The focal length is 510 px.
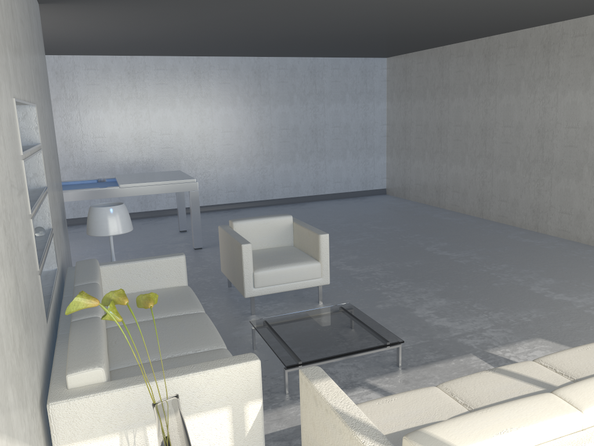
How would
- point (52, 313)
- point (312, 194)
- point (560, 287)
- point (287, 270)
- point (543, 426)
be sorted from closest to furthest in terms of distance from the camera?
point (543, 426)
point (52, 313)
point (287, 270)
point (560, 287)
point (312, 194)

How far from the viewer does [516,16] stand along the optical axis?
215 inches

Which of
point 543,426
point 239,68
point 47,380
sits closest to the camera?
point 543,426

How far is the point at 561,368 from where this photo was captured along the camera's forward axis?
2.40m

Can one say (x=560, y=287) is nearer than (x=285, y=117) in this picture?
Yes

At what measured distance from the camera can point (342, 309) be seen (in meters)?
3.69

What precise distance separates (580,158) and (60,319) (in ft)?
18.4

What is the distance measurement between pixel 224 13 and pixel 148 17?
0.74 metres

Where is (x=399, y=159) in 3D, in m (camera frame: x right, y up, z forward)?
(1.86, 1.14, 9.29)

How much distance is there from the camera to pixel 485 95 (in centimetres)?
713

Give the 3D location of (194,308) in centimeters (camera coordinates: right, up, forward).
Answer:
(-66, -55, 331)

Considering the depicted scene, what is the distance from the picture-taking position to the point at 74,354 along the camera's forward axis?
81.7 inches

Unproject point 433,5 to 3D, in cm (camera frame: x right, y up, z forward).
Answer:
(125, 200, 473)

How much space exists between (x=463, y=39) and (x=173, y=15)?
13.8ft

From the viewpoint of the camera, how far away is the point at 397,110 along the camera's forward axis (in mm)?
9184

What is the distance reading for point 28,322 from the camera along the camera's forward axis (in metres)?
1.82

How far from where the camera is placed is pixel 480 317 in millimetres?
3933

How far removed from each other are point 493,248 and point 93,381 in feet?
16.2

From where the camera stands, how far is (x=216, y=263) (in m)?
5.60

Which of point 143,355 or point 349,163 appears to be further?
point 349,163

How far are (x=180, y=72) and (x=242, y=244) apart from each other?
4987mm

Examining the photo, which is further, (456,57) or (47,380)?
(456,57)

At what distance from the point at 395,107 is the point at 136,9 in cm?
573
